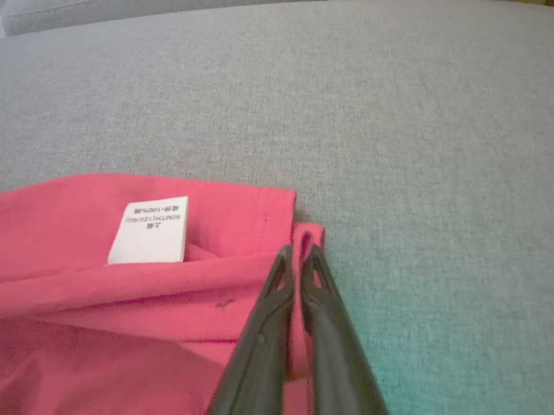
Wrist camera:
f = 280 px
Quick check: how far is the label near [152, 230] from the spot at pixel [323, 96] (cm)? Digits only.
14.7
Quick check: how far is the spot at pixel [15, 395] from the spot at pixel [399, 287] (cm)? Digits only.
17.4
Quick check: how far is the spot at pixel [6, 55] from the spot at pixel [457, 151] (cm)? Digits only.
42.8
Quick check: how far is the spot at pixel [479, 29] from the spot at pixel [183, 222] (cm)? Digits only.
29.4
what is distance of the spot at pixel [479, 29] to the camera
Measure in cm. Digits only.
24.0
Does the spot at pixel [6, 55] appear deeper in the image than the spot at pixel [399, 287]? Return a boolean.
True
